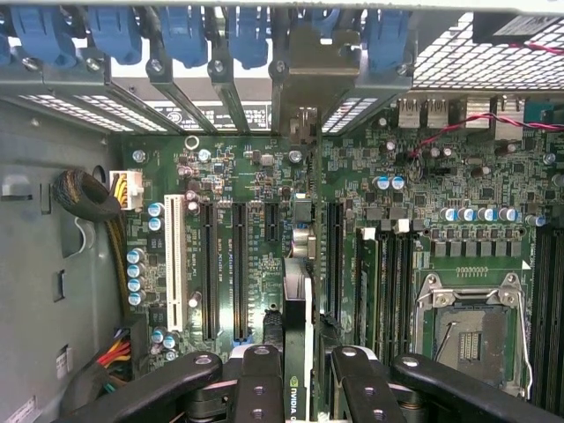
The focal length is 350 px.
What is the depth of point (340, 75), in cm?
11.4
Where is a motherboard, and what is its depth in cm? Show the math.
Position in the image: (418, 257)
Opposite edges: (128, 229), (535, 260)
Size in pixels = sqrt((535 - 128)**2 + (260 - 229)**2) = 408 px
Real size ~ 27.4 cm
Distance = focal length * real size / size in pixels = 350 * 27.4 / 408 = 23.5 cm
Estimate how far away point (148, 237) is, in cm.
22.3
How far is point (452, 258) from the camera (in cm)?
23.3
